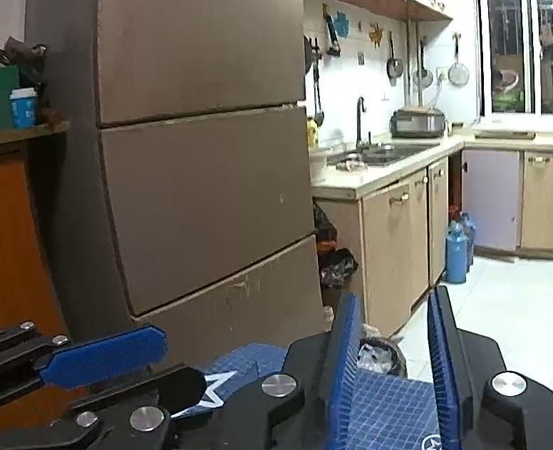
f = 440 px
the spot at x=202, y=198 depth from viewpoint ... 0.89 m
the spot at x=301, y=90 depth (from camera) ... 1.07 m
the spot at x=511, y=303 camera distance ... 2.06 m
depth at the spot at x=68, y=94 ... 0.80 m
